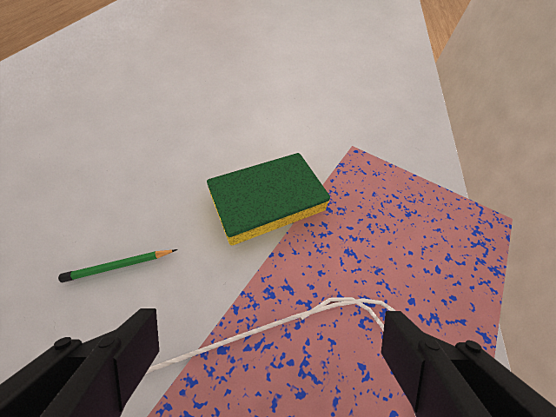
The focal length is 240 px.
How far into the scene is the pencil at (112,265), counting from the camera?
Answer:
218 mm
How far into the scene is the surface at (215,107), counting from the camera?
Answer:
370 mm
How far into the scene is the sponge at (267,197), counting from the camera?
Answer:
247 mm
How far into the scene is the surface at (233,376), counting from the camera?
Answer:
183 mm
How far into the scene is the surface at (241,28), counting from the camera?
Answer:
537 mm
How far into the scene is the surface at (383,110), counting from the camera?
Answer:
386 mm
